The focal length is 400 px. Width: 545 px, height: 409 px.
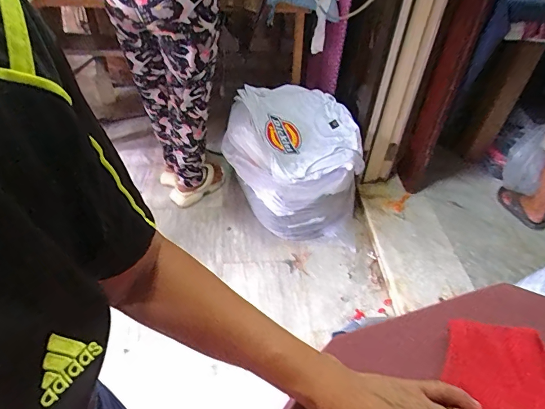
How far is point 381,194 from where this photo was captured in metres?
1.717

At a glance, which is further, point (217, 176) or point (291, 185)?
point (217, 176)

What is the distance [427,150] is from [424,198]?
20.4cm

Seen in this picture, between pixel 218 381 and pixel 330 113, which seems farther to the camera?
pixel 330 113

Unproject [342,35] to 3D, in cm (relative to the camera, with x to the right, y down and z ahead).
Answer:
(25.8, -62.4, 147.1)

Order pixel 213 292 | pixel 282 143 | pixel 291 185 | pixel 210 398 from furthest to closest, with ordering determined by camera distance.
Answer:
pixel 282 143 → pixel 291 185 → pixel 210 398 → pixel 213 292

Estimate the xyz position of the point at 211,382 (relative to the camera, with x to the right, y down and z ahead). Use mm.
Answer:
(-180, 526, 1178)

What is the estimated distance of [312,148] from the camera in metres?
1.455

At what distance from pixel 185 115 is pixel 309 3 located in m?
0.559

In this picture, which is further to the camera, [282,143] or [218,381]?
[282,143]

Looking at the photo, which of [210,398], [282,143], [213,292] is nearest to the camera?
[213,292]

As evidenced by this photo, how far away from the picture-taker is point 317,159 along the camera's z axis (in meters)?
1.417

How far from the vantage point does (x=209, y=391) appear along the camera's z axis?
1168 mm

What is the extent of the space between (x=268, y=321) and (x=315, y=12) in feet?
4.231

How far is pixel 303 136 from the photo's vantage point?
1505 mm

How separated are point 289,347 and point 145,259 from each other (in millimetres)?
151

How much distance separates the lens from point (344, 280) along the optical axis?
1.463 meters

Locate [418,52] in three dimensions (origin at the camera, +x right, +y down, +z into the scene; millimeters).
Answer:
(463, -483, 1265)

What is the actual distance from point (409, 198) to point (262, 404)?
0.966 m

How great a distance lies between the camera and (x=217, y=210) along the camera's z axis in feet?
5.525

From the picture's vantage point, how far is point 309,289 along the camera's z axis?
55.67 inches

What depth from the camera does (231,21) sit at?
2199 mm

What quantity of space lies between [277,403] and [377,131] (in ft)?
3.437
